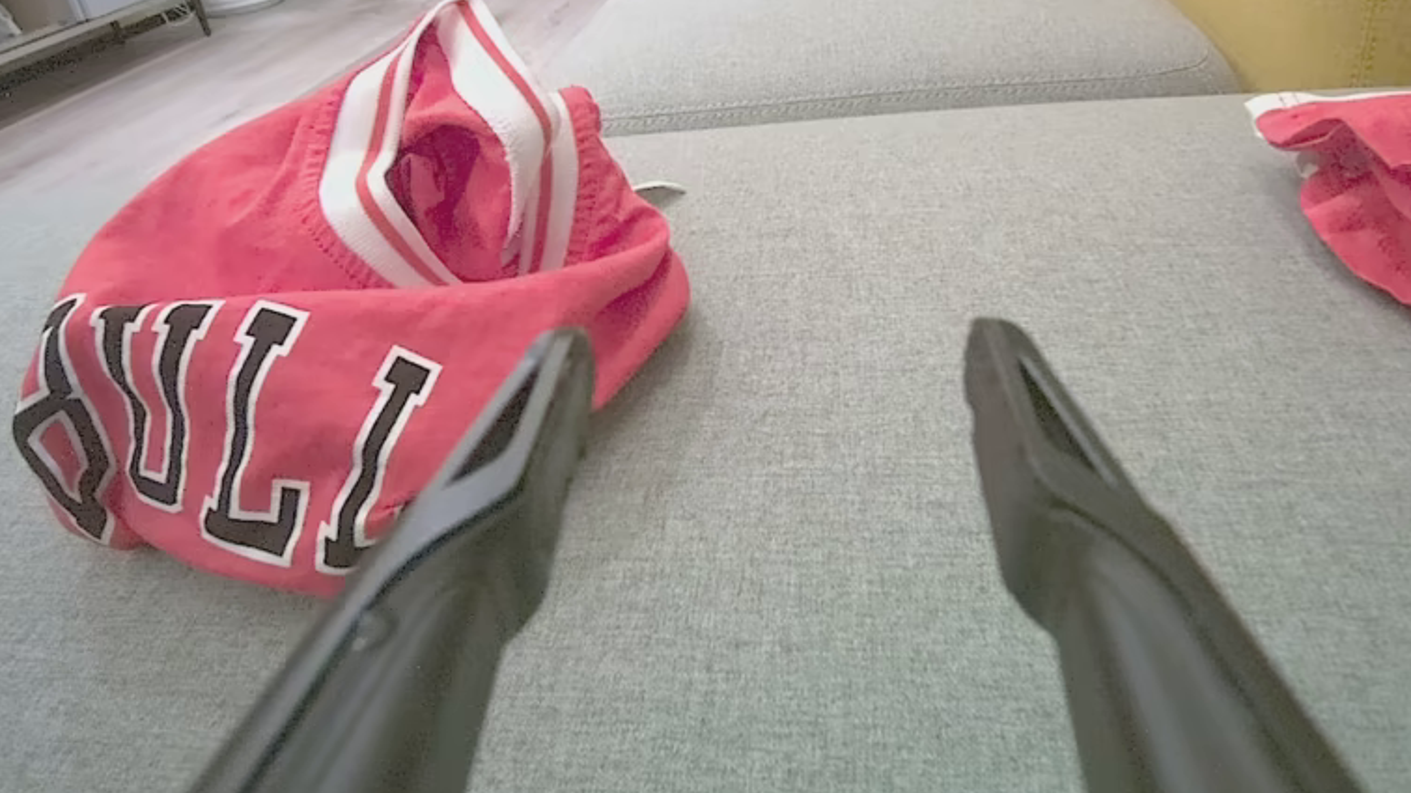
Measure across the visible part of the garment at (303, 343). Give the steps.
Physical span ≈ 17.3 cm
Edges: (56, 512), (602, 140)
Apparent span = √((602 - 56)² + (512 - 140)²) = 661 px
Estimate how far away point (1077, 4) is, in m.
0.72
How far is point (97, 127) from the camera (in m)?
2.13
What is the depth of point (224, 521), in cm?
21.3
